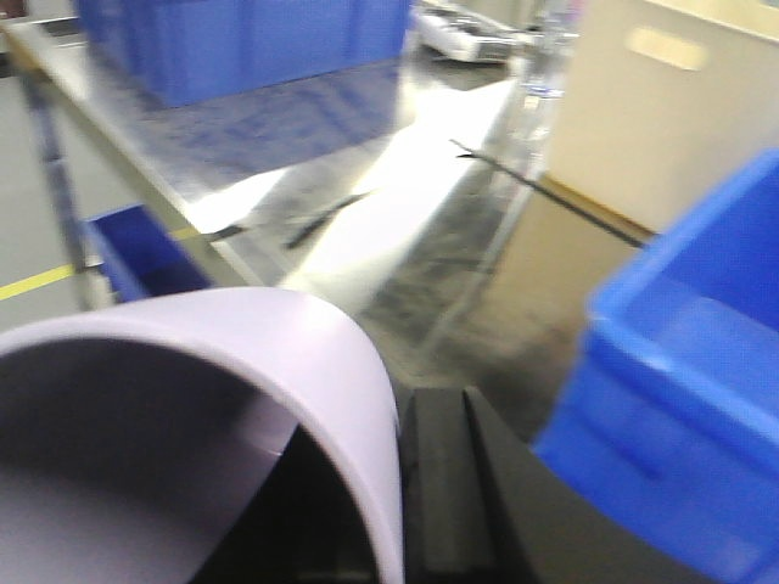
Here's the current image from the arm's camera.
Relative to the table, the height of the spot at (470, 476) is 11.4 inches.
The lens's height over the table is 14.5 inches.
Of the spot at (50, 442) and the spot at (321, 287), the spot at (50, 442) is higher.
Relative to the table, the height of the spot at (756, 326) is 1.2 inches.
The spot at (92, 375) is 10.6 inches above the table.
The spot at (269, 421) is 9.4 inches above the table.
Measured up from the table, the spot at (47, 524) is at 10.0 inches.
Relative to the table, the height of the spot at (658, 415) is 5.6 inches.
